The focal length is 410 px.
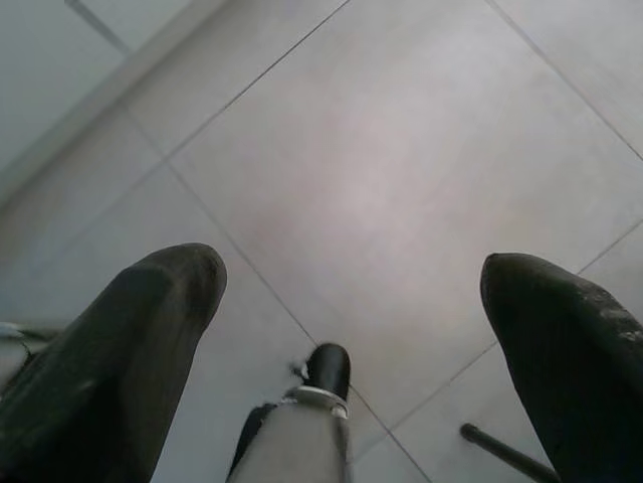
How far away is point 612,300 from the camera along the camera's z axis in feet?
0.23

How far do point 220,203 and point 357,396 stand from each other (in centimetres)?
37.5

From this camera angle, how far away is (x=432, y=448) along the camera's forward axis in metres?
0.61

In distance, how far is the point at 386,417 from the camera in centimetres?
62.5

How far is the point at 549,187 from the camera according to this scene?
0.64 meters

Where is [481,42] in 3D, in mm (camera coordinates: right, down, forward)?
(259, -314, 658)

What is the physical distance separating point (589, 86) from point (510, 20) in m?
0.16

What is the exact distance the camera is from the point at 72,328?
0.06 m

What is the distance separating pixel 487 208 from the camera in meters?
0.64

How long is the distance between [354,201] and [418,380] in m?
0.30

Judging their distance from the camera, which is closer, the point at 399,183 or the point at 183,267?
the point at 183,267

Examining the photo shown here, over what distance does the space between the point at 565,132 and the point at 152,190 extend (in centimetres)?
67.1

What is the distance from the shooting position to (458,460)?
0.61 metres

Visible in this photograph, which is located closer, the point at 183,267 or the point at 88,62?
the point at 183,267

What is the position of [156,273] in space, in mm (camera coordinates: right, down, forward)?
(-30, 7, 74)

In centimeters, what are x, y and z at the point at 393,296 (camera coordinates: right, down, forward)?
(11.1, 9.2, 63.1)

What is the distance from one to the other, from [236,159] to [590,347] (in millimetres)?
646

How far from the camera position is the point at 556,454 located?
0.07 metres

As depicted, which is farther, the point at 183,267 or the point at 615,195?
the point at 615,195

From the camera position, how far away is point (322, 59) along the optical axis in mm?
671

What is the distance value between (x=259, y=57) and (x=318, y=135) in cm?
16.6
